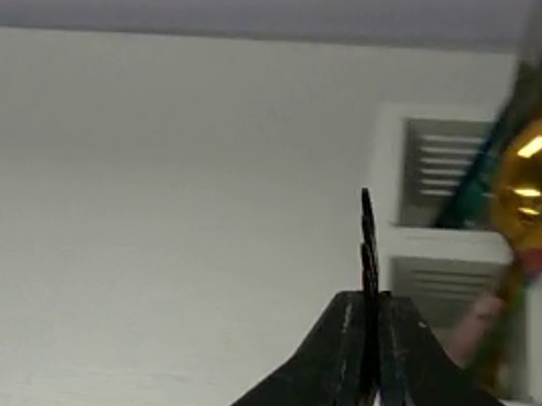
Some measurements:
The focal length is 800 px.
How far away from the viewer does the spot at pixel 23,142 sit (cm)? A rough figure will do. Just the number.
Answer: 66
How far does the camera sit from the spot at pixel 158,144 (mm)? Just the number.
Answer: 638
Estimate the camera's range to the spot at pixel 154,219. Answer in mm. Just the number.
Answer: 605
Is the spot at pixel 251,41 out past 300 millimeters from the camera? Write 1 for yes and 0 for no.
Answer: 1
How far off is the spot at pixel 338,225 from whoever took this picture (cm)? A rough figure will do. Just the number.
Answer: 58
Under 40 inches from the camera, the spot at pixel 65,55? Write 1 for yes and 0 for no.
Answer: 1
